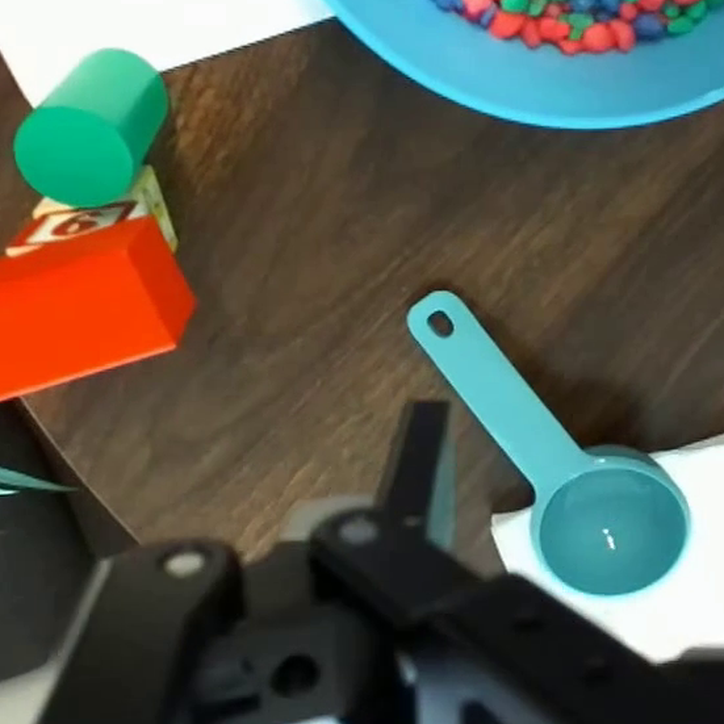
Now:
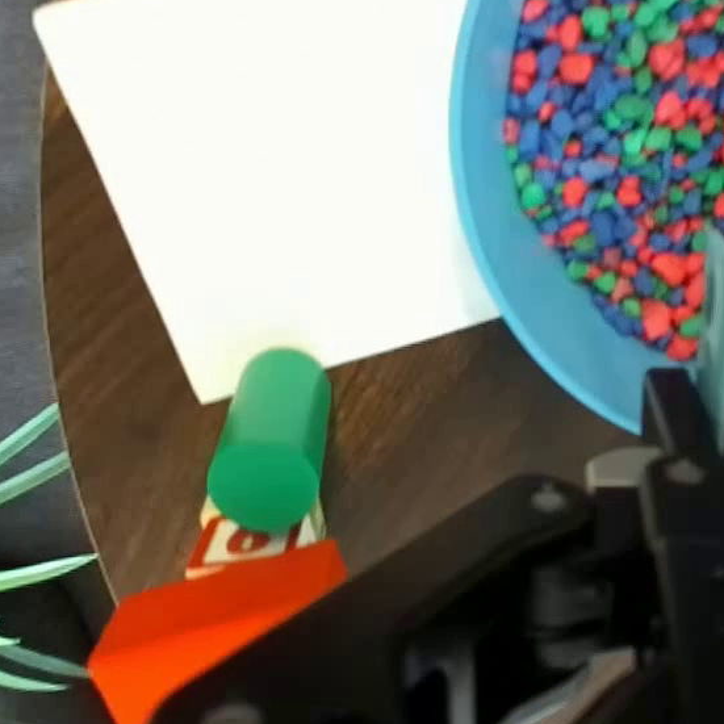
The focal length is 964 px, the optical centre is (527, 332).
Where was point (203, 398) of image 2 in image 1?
[31, 99]
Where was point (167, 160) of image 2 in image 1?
out of view
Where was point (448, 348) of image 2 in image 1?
[284, 50]
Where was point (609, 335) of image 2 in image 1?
[430, 13]
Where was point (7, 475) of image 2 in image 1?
out of view
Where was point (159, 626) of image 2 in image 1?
out of view
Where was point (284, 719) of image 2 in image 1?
on the gripper
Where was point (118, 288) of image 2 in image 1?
out of view
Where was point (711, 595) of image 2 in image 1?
on the gripper
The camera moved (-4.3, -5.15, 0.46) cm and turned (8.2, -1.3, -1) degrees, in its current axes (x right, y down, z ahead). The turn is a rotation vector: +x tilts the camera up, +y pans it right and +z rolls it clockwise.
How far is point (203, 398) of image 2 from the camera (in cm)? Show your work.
In image 1: (31, 99)
Lens distortion: small
Without the rotation = (31, 99) rotated by (-8.2, 1.3, 1) degrees = (73, 235)
Shift in y = 235 − 398 = -163 px
Pixels from centre = 235 − 332 = -97 px
Depth = (focal length × move down − pixels from centre × move ahead) ÷ shift = (964 × (-5.15) − (-97) × 0.46) ÷ (-163) = (-4964.6 − (-44.62)) ÷ (-163) = -4919.98 ÷ (-163) = 30.2 cm
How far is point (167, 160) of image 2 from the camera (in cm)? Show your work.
In image 1: out of view, so can't triangulate
Depth by eye ≈ 28.1 cm
